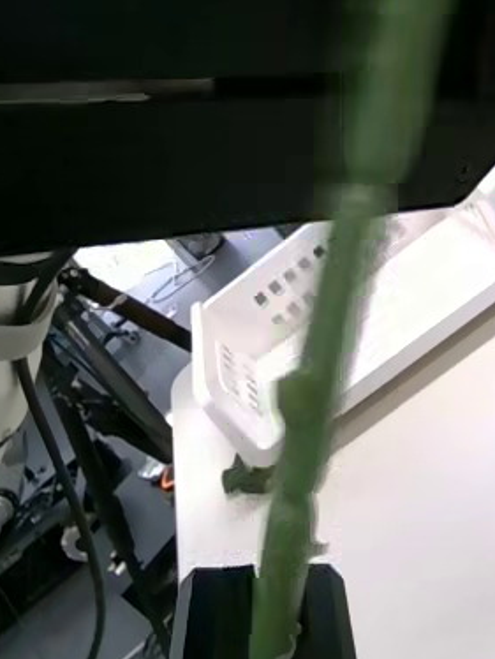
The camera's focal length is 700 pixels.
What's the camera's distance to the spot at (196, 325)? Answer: 86.9 cm
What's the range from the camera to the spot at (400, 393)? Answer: 70.4 cm
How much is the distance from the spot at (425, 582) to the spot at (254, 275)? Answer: 48.0 cm
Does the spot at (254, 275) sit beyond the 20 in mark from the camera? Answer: yes
